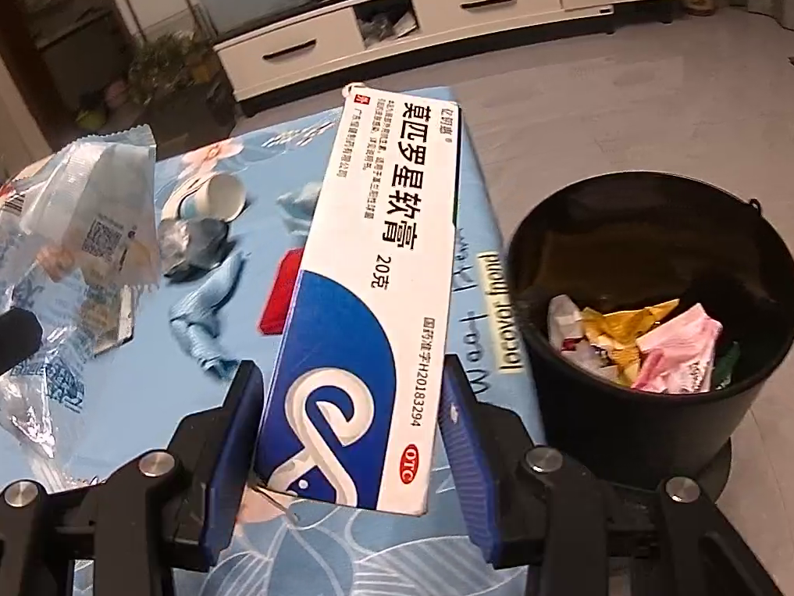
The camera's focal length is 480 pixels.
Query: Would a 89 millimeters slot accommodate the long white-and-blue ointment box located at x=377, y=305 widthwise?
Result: yes
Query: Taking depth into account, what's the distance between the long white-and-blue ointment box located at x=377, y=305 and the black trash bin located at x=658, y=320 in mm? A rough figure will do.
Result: 368 millimeters
